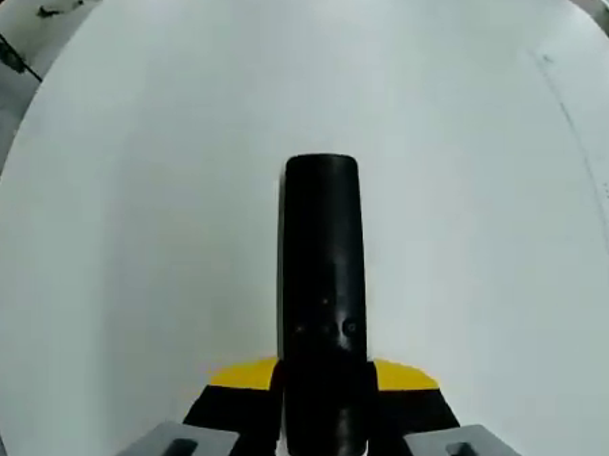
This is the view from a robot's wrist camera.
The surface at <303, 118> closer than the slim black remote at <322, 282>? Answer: No
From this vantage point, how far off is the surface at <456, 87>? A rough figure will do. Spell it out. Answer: Eighteen centimetres
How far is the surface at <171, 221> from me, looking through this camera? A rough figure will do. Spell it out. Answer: Fifteen centimetres
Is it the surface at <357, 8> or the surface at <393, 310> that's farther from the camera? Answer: The surface at <357, 8>
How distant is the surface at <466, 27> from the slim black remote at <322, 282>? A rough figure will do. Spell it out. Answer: Twenty-nine centimetres
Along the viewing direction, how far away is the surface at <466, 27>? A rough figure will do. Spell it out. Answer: Twenty-one centimetres
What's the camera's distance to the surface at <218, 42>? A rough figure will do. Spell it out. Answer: Nineteen centimetres
